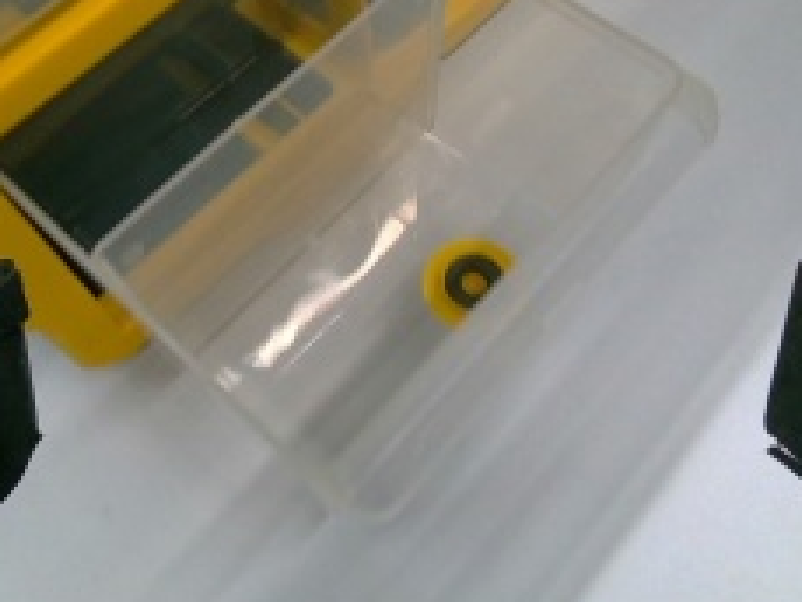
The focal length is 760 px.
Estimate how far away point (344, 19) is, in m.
0.248
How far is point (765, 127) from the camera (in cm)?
27.6
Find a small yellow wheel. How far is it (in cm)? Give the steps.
Location: (467, 264)
Opposite edges: (432, 306), (487, 243)
Apparent span = √((487 − 432)² + (306 − 243)²) = 84 px
Real span ≈ 2.6 cm
Depth = focal length × real span ÷ apparent span = 760 × 2.6 ÷ 84 = 23.5 cm
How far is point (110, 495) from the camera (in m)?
0.235
